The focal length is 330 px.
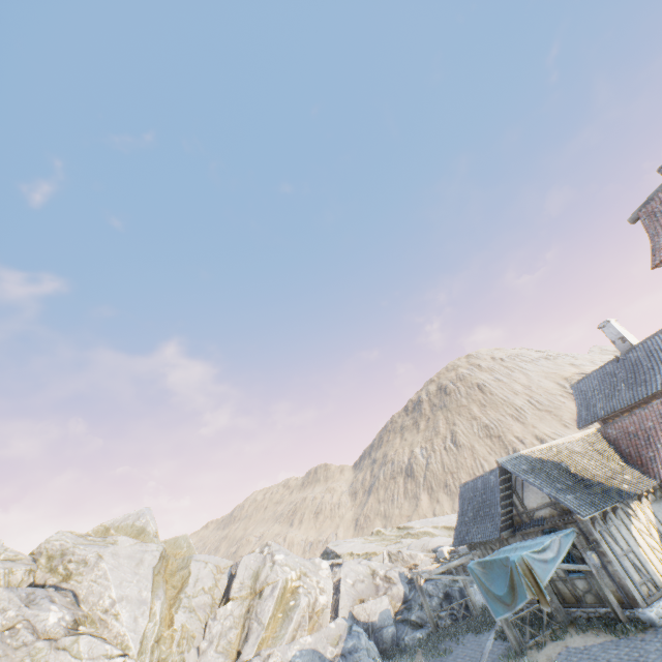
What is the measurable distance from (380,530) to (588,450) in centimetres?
2656

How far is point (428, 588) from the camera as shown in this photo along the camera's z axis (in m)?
21.7

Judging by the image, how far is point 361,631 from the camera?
58.5ft

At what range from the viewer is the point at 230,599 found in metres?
21.2

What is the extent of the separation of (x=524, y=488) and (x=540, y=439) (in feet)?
206

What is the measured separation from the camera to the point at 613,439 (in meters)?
17.7

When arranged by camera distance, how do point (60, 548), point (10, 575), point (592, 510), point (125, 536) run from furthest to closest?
point (125, 536) → point (60, 548) → point (10, 575) → point (592, 510)

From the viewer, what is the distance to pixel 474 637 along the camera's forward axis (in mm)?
16078

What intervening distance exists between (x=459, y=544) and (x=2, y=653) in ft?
74.7

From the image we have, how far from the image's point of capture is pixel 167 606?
20234mm

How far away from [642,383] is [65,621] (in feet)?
112

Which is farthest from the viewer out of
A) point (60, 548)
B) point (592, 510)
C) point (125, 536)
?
point (125, 536)

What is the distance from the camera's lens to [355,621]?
66.9ft

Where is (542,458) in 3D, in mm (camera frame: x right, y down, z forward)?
(10495, 6338, 16422)

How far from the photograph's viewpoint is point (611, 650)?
10766 mm

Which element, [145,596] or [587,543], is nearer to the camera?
[587,543]

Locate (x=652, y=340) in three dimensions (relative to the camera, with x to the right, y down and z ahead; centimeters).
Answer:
(1985, 61, 2045)

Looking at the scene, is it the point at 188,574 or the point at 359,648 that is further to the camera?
the point at 188,574

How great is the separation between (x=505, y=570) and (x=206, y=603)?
19.3 m

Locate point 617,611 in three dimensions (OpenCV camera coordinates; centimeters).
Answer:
(1028, 1010, 1190)

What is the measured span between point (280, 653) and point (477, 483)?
14453mm

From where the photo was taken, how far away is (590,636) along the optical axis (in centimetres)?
1211

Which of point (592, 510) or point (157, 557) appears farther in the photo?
point (157, 557)
